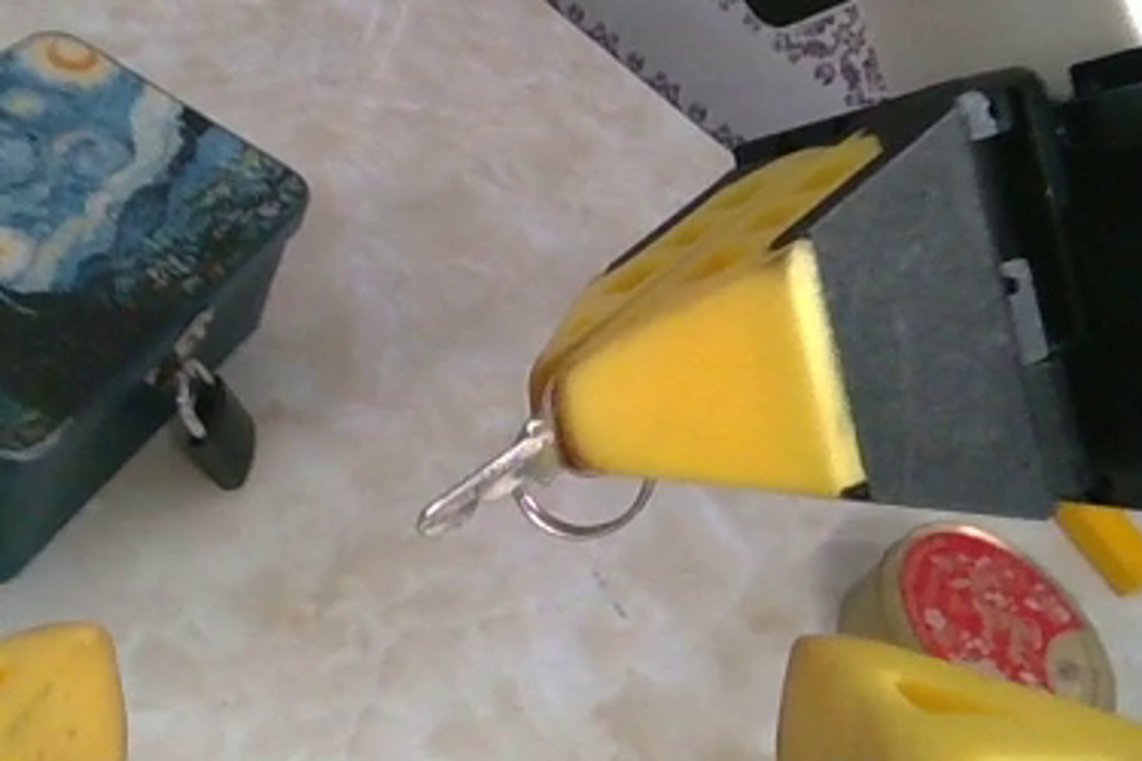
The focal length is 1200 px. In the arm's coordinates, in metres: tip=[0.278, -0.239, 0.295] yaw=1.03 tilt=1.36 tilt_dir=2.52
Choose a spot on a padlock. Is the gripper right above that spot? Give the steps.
Padlock: at (214, 424)
Where the gripper would land: below the picture
Error right in the picture ≈ 0.001 m
Error up in the picture ≈ 0.239 m
Picture right, in the arm's axes = (cos(yaw), sin(yaw)) = (cos(1.03), sin(1.03)) = (0.515, 0.857)
Picture up, in the arm's axes = (-sin(yaw), cos(yaw)) = (-0.857, 0.515)
Move = error right * picture right + error up * picture up = 0.001 * (0.515, 0.857) + 0.239 * (-0.857, 0.515) = (-0.204, 0.124) m
Target = tip + move = (0.278, -0.239) + (-0.204, 0.124) = (0.074, -0.115) m
Distance to move = sqrt((-0.204)^2 + 0.124^2) = 0.239 m
Lined up (within 0.02 m)? 0.239 >= 0.02, so no
